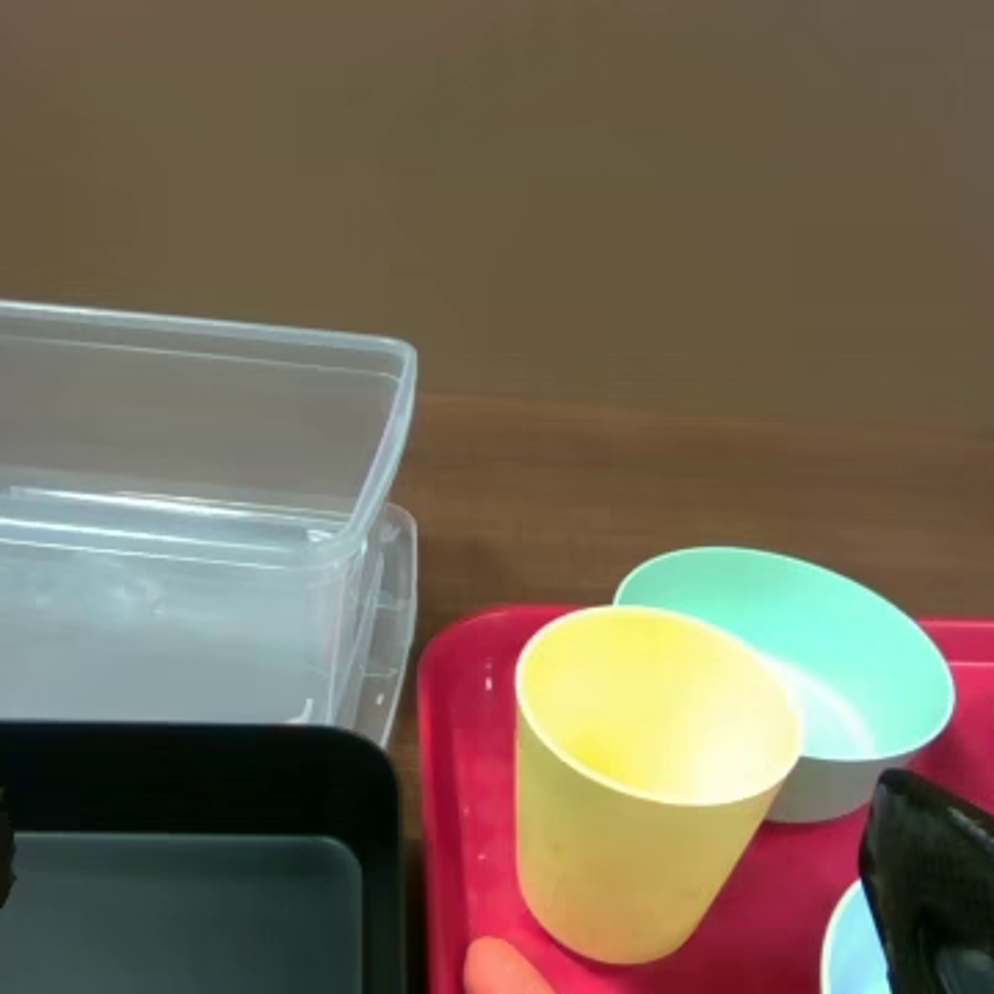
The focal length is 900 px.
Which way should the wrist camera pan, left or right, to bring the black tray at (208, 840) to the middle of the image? left
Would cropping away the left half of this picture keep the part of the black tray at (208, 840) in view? no
